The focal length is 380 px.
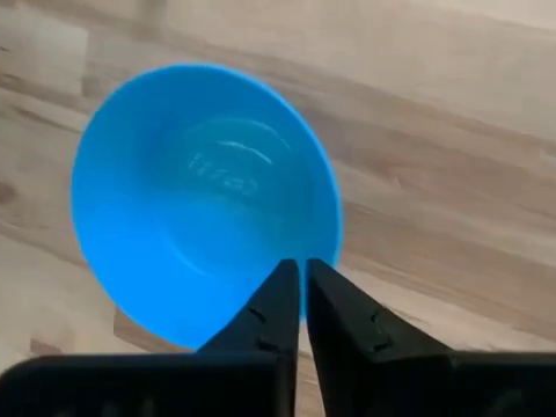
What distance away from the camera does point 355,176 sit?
6.95 inches

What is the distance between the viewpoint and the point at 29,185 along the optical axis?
23.2 cm

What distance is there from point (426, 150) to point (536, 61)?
5.1 cm

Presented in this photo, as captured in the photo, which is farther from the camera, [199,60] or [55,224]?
[55,224]

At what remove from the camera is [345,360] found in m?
0.067

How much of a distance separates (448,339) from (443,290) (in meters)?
0.026

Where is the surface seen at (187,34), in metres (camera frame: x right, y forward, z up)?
(-0.045, 0.183, 0.085)

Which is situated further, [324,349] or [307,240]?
[307,240]

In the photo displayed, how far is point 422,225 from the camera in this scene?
0.568 ft

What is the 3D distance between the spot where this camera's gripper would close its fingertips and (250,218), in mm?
83

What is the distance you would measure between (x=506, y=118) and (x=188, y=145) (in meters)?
0.140

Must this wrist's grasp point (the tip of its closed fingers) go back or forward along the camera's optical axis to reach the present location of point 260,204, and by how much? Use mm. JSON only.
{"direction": "forward", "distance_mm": 76}

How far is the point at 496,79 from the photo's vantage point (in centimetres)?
15.3

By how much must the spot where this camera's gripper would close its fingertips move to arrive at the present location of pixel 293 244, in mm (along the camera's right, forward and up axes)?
(0, 76, 1)

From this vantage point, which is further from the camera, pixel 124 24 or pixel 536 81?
pixel 124 24

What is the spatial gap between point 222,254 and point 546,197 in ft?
0.484

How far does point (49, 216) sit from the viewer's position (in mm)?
233

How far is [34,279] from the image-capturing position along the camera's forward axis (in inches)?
9.81

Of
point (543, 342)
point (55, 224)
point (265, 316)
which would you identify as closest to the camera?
point (265, 316)

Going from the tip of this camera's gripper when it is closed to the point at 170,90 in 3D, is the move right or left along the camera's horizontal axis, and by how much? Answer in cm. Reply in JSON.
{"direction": "left", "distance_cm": 5.3}

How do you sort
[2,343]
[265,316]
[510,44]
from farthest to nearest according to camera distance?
1. [2,343]
2. [510,44]
3. [265,316]

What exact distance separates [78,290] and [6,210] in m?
0.072

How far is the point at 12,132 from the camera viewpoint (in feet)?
0.742

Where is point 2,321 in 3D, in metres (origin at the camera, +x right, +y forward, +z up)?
(-0.202, 0.268, -0.083)

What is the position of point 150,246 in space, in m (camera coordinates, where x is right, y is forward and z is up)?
(-0.065, 0.189, -0.019)

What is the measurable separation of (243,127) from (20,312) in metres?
0.218

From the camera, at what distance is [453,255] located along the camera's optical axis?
0.173 metres
